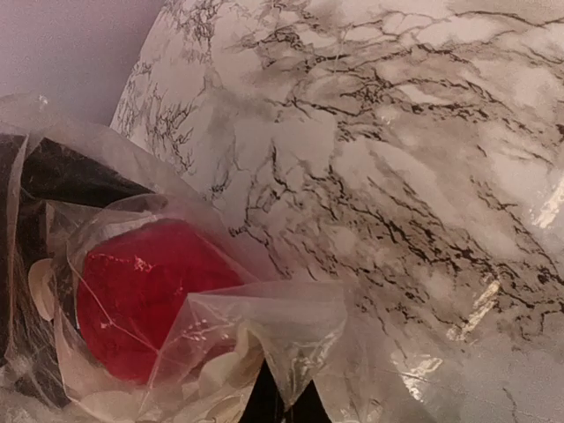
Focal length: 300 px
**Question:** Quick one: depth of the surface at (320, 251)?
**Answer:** approx. 124 mm

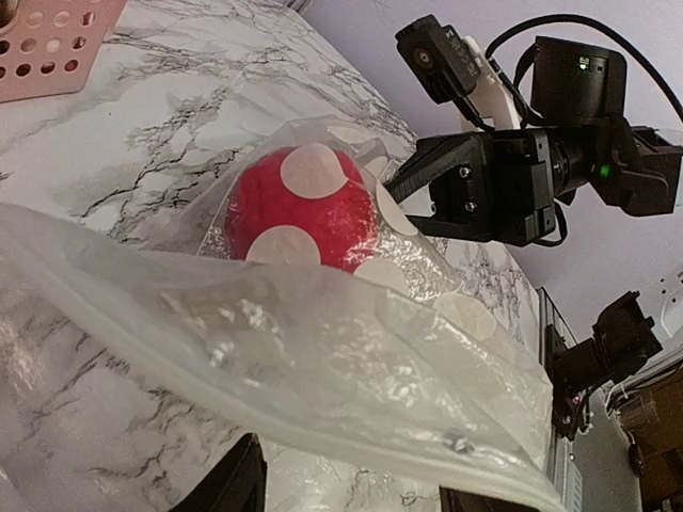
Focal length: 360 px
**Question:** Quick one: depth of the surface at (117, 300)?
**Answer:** approx. 101 mm

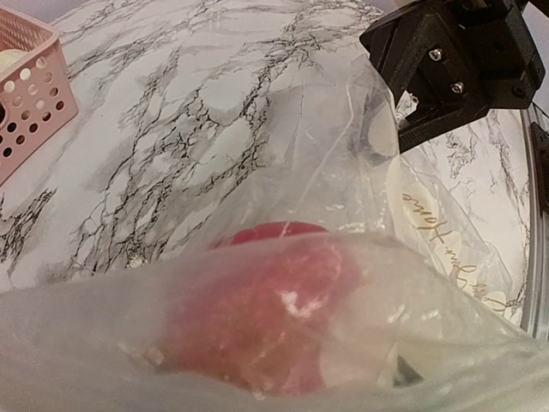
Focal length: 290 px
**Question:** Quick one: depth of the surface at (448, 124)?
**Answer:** approx. 128 mm

